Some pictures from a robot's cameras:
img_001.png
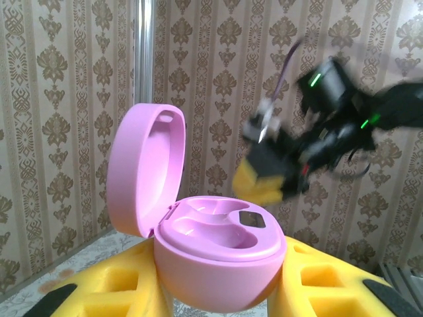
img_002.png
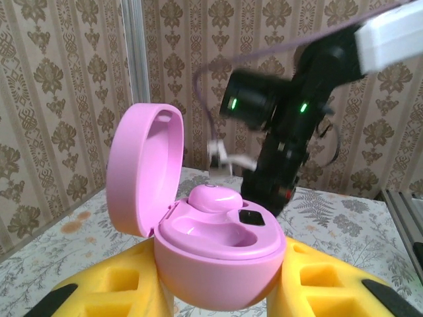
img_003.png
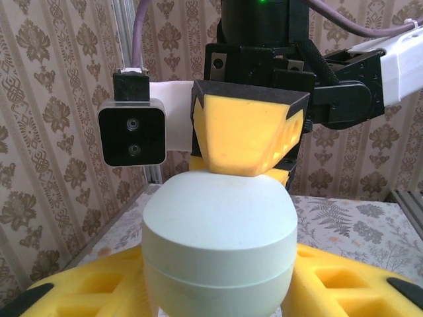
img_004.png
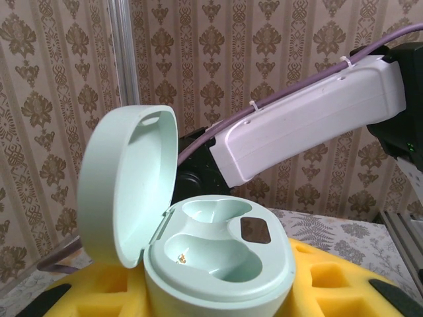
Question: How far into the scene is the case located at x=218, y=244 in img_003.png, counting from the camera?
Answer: About 5.2 cm

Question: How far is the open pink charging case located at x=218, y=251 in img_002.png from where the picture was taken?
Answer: About 6.1 cm

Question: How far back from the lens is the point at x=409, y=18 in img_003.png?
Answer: About 55.1 cm

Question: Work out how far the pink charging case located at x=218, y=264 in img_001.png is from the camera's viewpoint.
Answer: About 6.0 cm

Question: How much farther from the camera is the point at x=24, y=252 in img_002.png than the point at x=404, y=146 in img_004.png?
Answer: 22.6 cm

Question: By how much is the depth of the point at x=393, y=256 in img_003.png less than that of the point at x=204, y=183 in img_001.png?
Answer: 29.4 cm

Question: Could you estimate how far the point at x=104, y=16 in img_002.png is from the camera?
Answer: About 64.8 cm

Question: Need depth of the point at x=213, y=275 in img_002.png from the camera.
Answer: About 6.0 cm

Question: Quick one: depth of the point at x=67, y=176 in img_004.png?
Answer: About 60.7 cm

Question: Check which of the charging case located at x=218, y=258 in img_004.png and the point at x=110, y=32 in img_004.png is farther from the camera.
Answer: The point at x=110, y=32 in img_004.png

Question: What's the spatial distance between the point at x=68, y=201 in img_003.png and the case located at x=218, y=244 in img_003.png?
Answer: About 60.5 cm

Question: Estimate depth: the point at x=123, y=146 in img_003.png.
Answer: About 16.3 cm

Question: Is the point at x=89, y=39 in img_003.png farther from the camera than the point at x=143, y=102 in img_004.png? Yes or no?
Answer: No

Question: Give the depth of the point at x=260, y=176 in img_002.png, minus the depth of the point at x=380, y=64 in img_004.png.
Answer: 11.5 cm

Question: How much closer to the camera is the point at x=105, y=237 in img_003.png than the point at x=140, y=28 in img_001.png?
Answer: 12.4 cm

